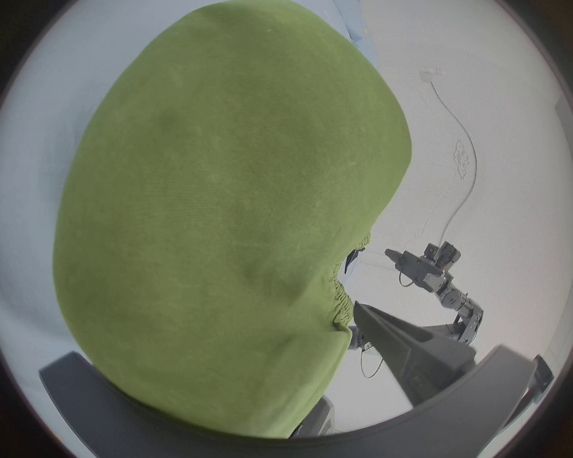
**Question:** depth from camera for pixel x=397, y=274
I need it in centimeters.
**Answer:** 72.0 centimeters

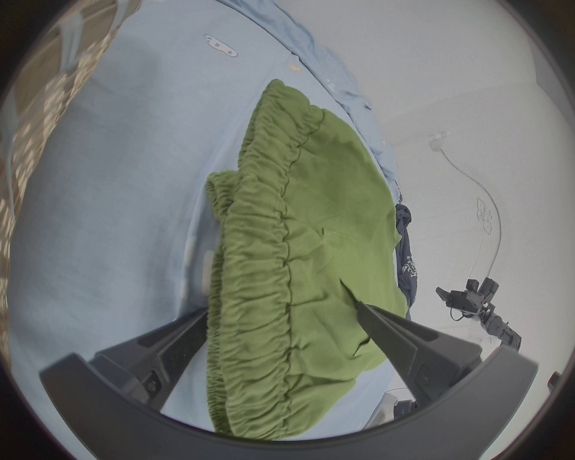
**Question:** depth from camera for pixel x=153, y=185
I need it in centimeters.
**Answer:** 6.2 centimeters

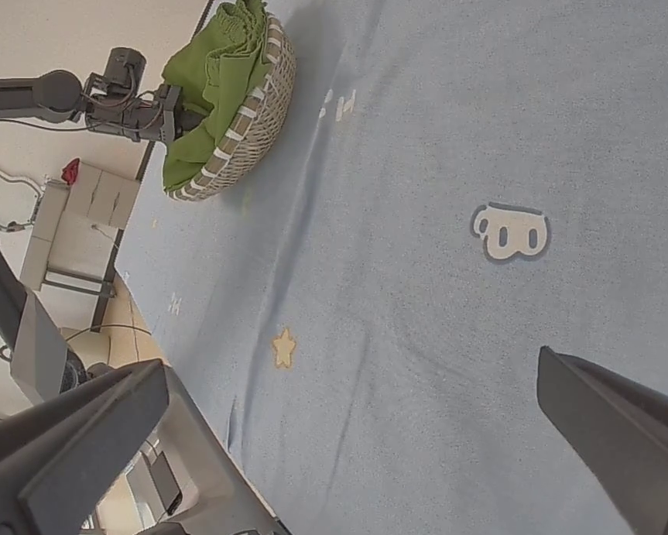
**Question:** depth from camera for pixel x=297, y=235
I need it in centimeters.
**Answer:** 39.4 centimeters

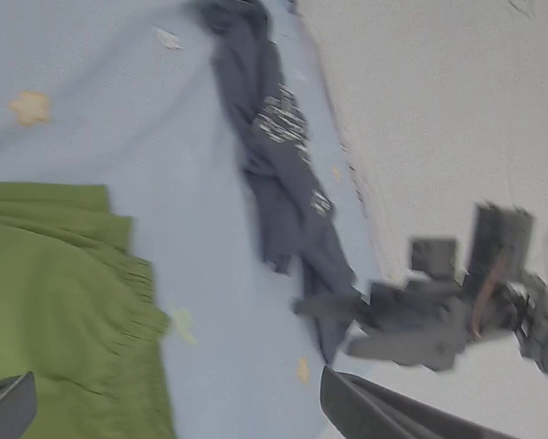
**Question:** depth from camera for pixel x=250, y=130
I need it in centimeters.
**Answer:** 41.5 centimeters

